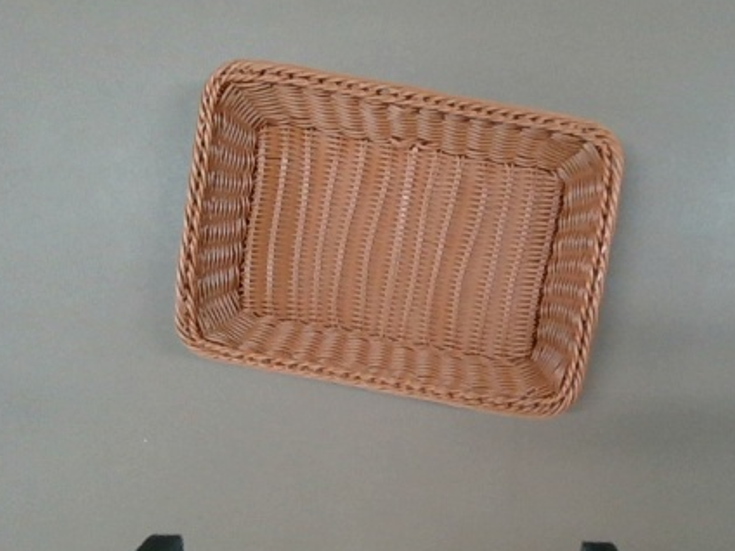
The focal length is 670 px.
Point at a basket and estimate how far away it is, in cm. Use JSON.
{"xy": [390, 238], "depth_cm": 60.5}
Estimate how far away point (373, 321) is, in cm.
61.4
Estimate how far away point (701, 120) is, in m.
0.592
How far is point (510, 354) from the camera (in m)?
0.615
